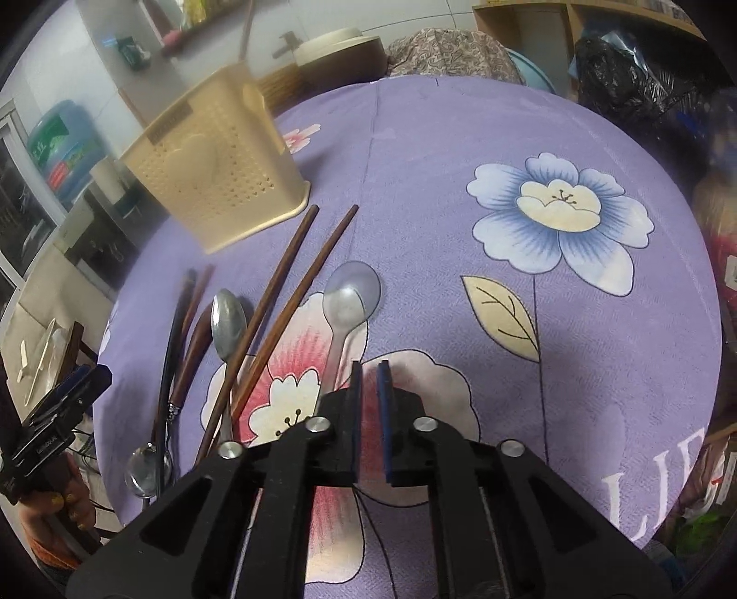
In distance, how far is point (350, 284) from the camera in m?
0.176

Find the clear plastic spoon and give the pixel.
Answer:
(348, 304)

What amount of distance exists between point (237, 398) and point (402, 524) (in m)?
0.115

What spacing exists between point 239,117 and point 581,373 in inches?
10.71

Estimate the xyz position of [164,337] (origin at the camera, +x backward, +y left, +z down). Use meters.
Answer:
(-0.223, 0.202, 0.040)

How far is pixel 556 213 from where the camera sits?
0.152 m

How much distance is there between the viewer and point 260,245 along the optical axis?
0.800ft

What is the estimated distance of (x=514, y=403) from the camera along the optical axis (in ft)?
0.341

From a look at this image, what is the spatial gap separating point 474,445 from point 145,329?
0.337m

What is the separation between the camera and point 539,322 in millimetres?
120

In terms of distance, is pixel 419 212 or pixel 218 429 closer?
pixel 218 429

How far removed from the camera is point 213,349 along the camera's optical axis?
7.39 inches

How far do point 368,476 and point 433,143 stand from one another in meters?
0.281

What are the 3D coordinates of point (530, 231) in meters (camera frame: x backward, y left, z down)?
(-0.152, -0.100, -0.041)

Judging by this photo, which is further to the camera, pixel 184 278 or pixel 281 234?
pixel 184 278

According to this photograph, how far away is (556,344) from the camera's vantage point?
110 mm

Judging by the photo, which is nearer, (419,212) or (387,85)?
(419,212)

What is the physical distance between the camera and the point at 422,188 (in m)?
0.212
